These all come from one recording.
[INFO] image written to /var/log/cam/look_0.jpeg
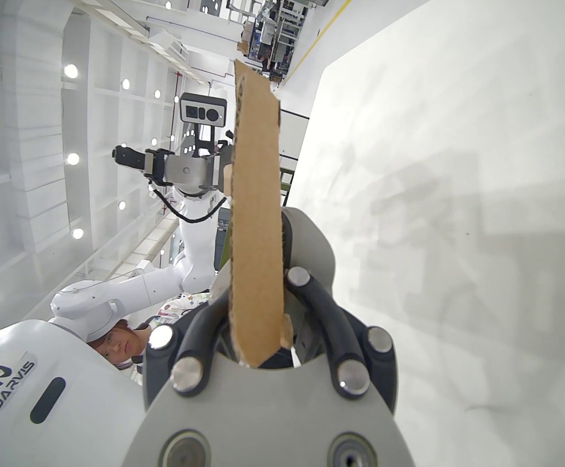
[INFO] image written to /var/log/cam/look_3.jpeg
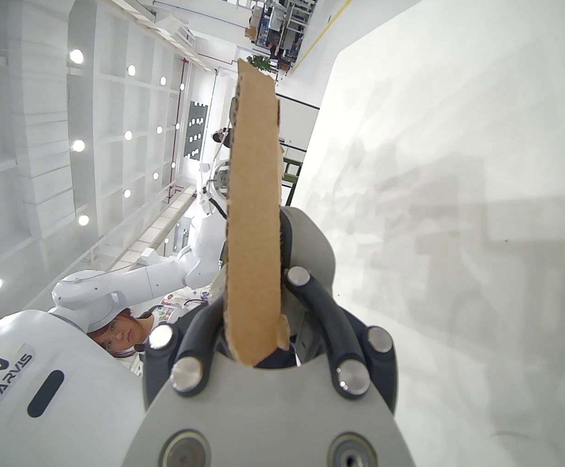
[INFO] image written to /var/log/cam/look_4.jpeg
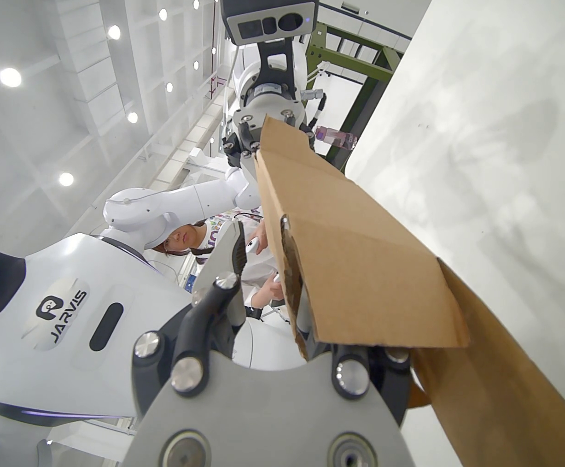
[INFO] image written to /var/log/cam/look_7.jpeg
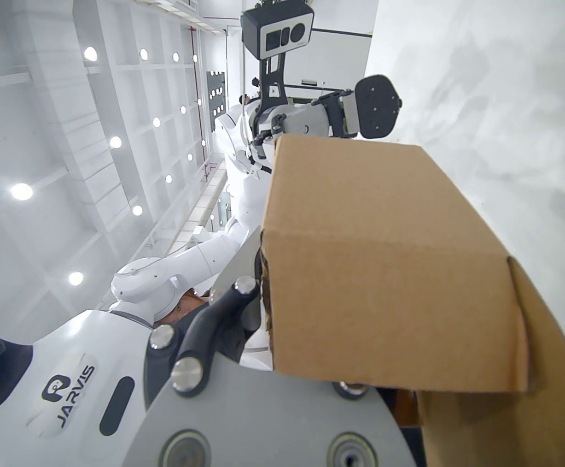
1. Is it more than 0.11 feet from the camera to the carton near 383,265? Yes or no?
yes
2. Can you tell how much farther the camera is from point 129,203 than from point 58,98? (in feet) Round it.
6
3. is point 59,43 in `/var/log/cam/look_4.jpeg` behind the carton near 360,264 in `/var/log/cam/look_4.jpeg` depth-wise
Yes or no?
yes
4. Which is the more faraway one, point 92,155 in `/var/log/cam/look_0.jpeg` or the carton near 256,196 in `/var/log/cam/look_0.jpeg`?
point 92,155 in `/var/log/cam/look_0.jpeg`
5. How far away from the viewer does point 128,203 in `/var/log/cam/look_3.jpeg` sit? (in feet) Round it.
18
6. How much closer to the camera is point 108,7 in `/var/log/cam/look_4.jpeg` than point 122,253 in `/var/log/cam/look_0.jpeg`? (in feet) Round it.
8
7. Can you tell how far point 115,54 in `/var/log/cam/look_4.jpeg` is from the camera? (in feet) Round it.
11
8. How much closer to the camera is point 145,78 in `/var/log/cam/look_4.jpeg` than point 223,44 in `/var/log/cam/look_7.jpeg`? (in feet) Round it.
4
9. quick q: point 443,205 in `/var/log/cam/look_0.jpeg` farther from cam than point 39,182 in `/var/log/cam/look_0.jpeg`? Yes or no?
no
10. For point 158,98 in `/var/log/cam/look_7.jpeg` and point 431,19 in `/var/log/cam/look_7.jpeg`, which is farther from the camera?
point 158,98 in `/var/log/cam/look_7.jpeg`
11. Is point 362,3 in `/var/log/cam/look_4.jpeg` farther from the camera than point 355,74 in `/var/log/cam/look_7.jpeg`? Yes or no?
no
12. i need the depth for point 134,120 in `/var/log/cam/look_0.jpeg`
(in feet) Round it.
16
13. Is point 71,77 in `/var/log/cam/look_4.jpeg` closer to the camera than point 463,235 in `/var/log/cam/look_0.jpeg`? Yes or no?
no
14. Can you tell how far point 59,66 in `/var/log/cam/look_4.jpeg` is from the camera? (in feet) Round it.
9
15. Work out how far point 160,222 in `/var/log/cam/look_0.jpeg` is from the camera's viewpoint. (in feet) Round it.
20
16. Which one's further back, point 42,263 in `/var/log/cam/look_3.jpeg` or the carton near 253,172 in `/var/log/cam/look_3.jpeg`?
point 42,263 in `/var/log/cam/look_3.jpeg`
